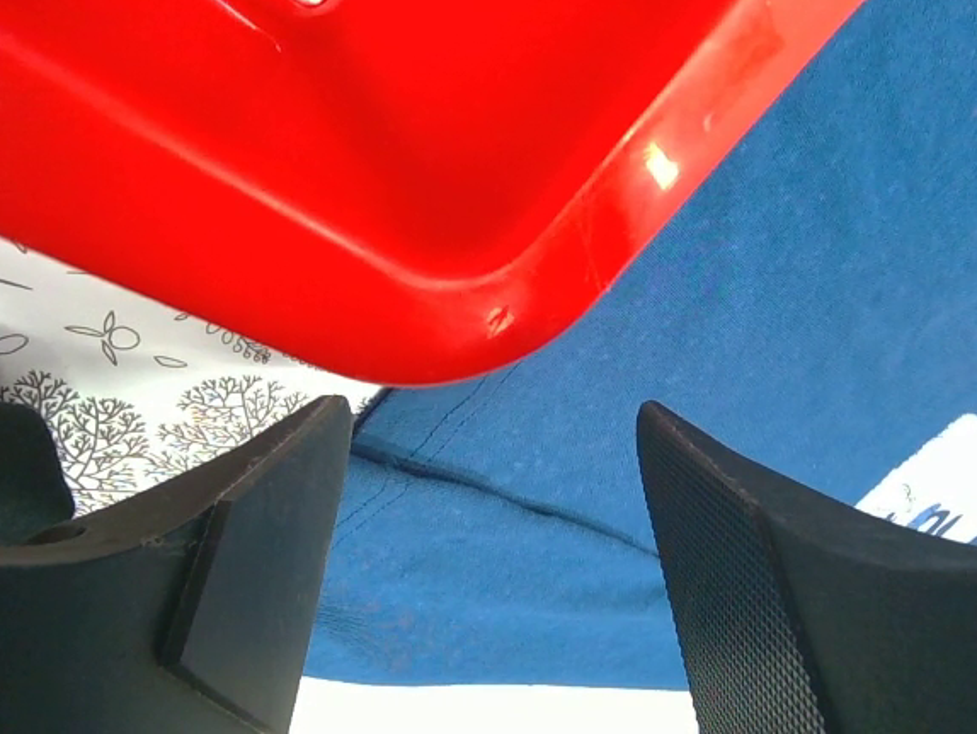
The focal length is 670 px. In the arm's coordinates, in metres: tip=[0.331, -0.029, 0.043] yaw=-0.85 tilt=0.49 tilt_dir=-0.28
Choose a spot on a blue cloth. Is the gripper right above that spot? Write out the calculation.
Blue cloth: pixel (845, 295)
Going straight down, the gripper lands at: (446, 348)
Error right in the image ≈ 0.138 m
Error up in the image ≈ -0.017 m (measured in the arm's xy plane; from this camera angle, the point appears above the landing spot)
Image right, in the arm's axes = (cos(yaw), sin(yaw)) = (cos(-0.85), sin(-0.85)) = (0.660, -0.751)
Image up, in the arm's axes = (-sin(yaw), cos(yaw)) = (0.751, 0.660)
Move = error right × image right + error up × image up = 0.138 × (0.660, -0.751) + (-0.017) × (0.751, 0.660) = (0.078, -0.115) m
Goal = tip + move = (0.331, -0.029) + (0.078, -0.115) = (0.409, -0.144) m
Length of the move = √(0.078² + (-0.115)²) = 0.139 m
Lined up (within 0.02 m)? 0.139 ≥ 0.02, so no
